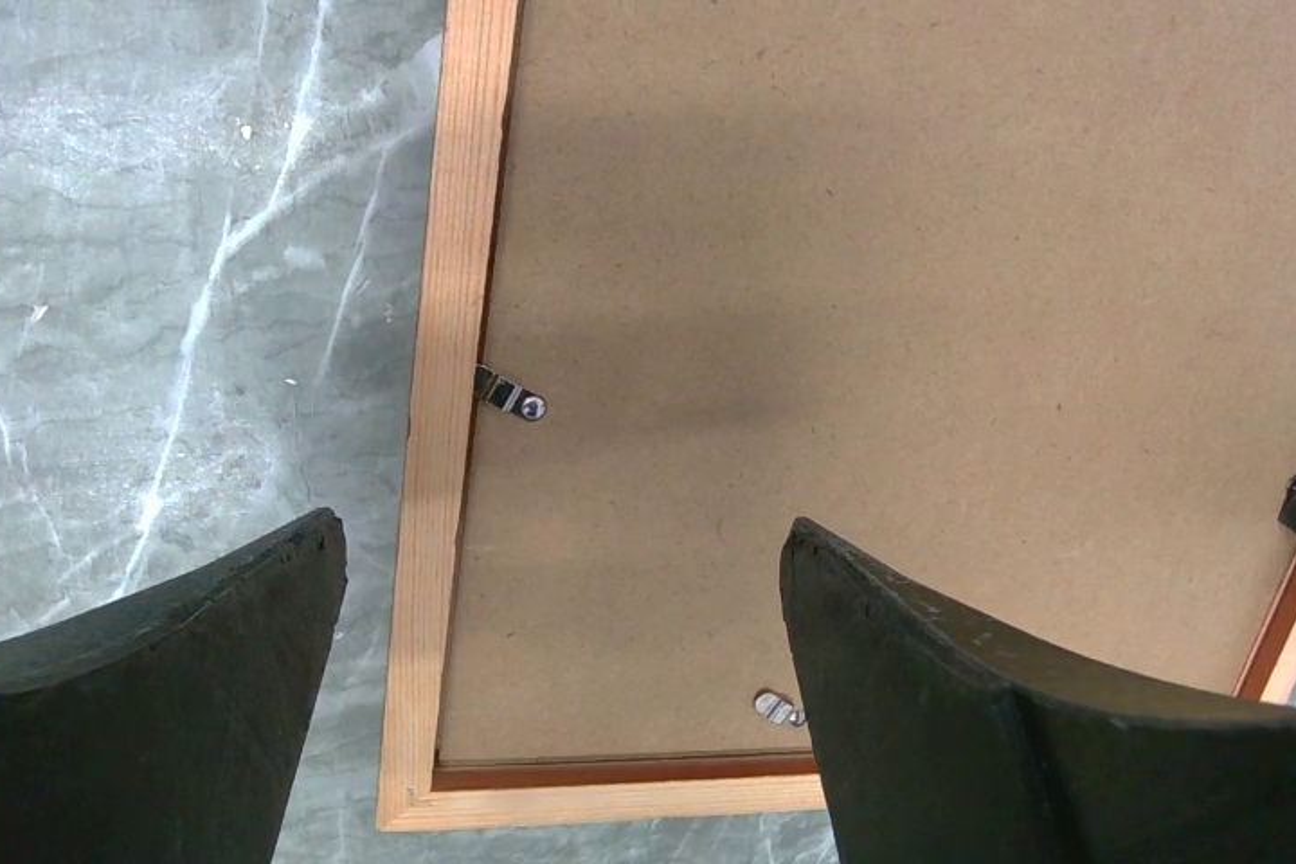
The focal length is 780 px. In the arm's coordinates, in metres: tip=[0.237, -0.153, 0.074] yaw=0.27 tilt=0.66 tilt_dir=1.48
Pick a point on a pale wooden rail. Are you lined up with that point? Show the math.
Pale wooden rail: pixel (454, 359)
Going straight down, the gripper lands at: (508, 438)
Error right in the image ≈ -0.014 m
Error up in the image ≈ 0.024 m
Image right, in the arm's axes = (cos(yaw), sin(yaw)) = (cos(0.27), sin(0.27)) = (0.964, 0.267)
Image up, in the arm's axes = (-sin(yaw), cos(yaw)) = (-0.267, 0.964)
Move = error right · image right + error up · image up = -0.014 · (0.964, 0.267) + 0.024 · (-0.267, 0.964) = (-0.020, 0.019) m
Goal = tip + move = (0.237, -0.153) + (-0.020, 0.019) = (0.217, -0.134) m
Distance to move = √((-0.020)² + 0.019²) = 0.028 m
Lined up (within 0.02 m)? 0.028 ≥ 0.02, so no
